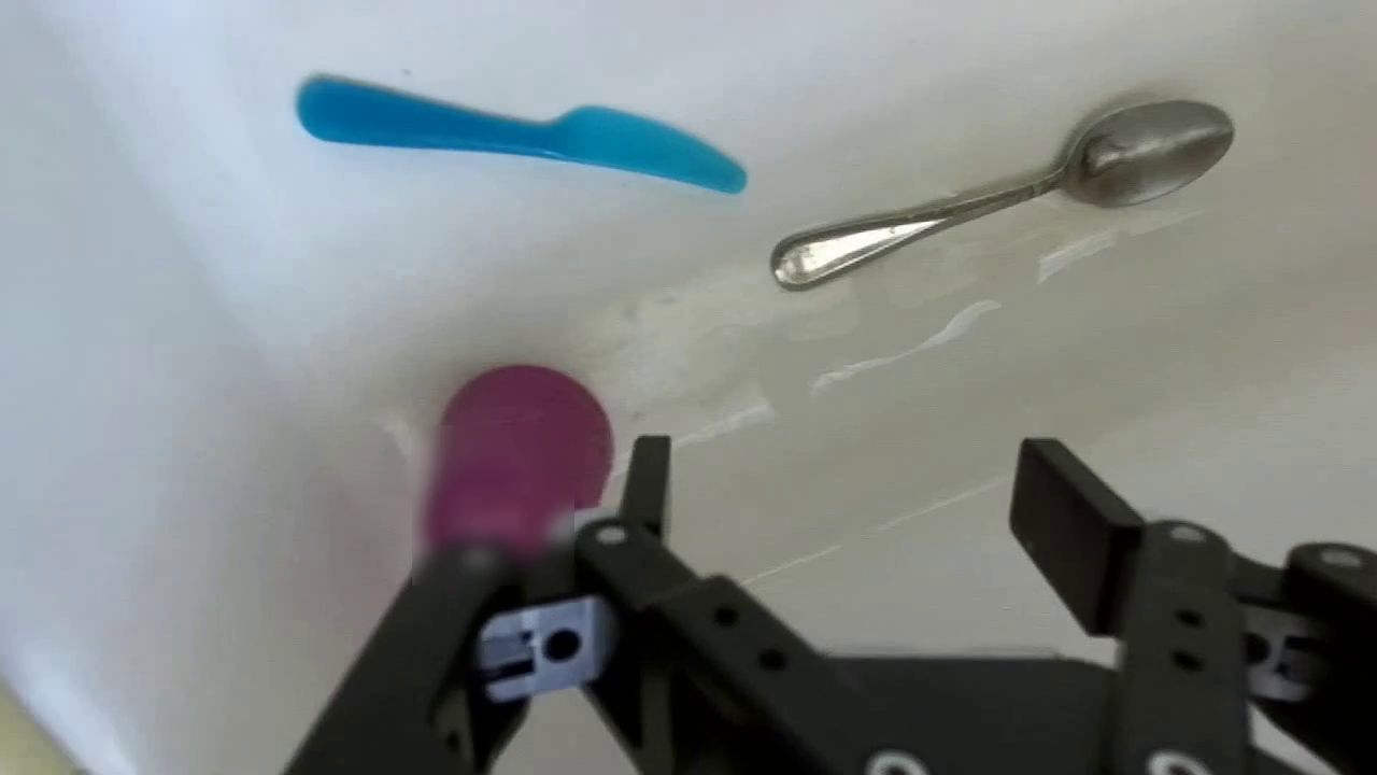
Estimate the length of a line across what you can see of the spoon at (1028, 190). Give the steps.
Real span ≈ 20.6 cm
Endpoints: (775, 275), (1232, 122)
Span in pixels = √((1232 − 775)² + (275 − 122)²) = 482 px
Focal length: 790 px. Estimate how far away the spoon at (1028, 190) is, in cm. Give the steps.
Distance from the camera = focal length × real span / span in pixels = 790 × 20.6 / 482 = 33.8 cm
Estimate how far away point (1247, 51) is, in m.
0.339
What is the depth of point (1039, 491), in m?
0.155
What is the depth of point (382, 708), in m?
0.084
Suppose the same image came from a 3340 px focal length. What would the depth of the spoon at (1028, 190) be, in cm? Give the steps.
Distance from the camera = focal length × real span / span in pixels = 3340 × 20.6 / 482 = 142.7 cm
